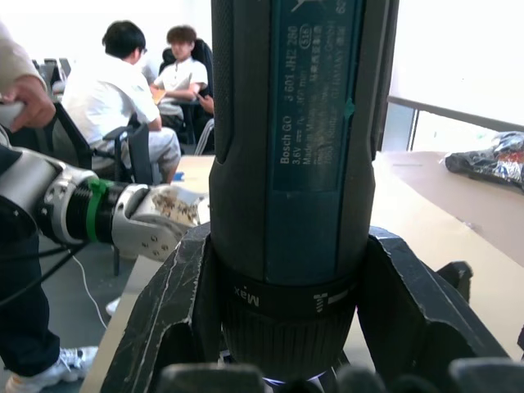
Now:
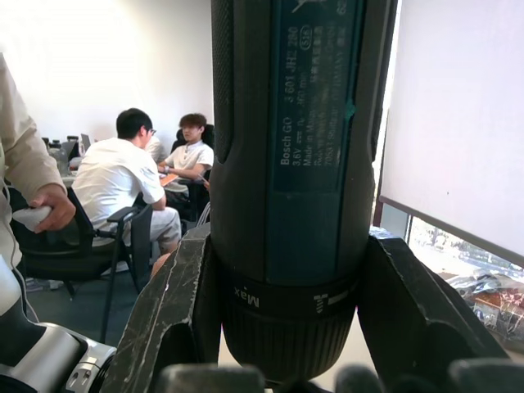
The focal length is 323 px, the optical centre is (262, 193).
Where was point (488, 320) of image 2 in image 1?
[512, 173]
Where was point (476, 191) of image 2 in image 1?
[494, 68]
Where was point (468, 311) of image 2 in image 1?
on the gripper
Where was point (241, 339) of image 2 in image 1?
on the gripper
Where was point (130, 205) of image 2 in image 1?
[125, 124]
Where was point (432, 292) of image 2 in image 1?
on the gripper
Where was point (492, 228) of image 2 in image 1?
[509, 105]
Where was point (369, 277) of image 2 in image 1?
on the gripper
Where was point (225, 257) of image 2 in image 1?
on the gripper
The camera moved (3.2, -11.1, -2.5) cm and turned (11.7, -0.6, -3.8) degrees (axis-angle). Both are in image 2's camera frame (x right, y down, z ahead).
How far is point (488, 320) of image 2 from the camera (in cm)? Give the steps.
In image 1: (512, 173)
Lens distortion: small
Without the rotation = (512, 173) rotated by (-11.7, 0.6, 3.8) degrees = (520, 257)
Shift in y = 257 - 320 = -63 px
Pixels from centre = 257 - 193 = 64 px
Depth = (focal length * move down - pixels from centre * move ahead) / shift = (323 * (-11.1) - 64 * (-2.5)) / (-63) = (-3585.3 - (-160)) / (-63) = -3425.3 / (-63) = 54.4 cm
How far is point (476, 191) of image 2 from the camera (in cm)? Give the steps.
In image 1: (494, 68)
Lens distortion: small
Without the rotation = (494, 68) rotated by (-11.7, 0.6, 3.8) degrees = (493, 153)
Shift in y = 153 - 191 = -38 px
Pixels from centre = 153 - 193 = -40 px
Depth = (focal length * move down - pixels from centre * move ahead) / shift = (323 * (-11.1) - (-40) * (-2.5)) / (-38) = (-3585.3 - 100) / (-38) = -3685.3 / (-38) = 97.0 cm
